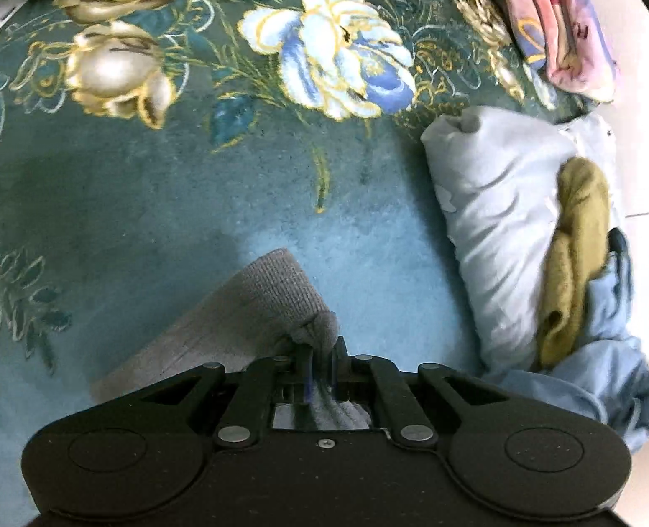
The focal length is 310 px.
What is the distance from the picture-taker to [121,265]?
0.549 ft

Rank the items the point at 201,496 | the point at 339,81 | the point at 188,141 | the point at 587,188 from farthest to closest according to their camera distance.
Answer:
the point at 587,188 > the point at 339,81 > the point at 188,141 > the point at 201,496

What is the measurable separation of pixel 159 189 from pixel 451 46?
0.423m

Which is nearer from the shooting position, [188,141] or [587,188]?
[188,141]

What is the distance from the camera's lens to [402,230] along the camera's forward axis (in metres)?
0.268

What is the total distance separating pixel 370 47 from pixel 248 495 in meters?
0.361

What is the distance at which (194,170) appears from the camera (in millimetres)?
194

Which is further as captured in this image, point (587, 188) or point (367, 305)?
point (587, 188)

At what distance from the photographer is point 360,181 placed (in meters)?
0.253

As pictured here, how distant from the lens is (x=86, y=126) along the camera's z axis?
0.156 metres

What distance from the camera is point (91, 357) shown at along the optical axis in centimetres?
15.1

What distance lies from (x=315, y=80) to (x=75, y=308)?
25.8 cm

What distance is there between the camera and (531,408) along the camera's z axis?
0.059 m

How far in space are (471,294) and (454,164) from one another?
4.84 inches

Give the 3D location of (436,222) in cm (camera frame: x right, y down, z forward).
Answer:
(10.8, -4.0, 28.6)

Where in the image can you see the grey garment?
(256, 318)

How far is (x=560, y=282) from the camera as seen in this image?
9.51 inches

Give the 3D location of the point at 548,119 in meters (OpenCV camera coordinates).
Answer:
(0.471, -0.306, 0.479)
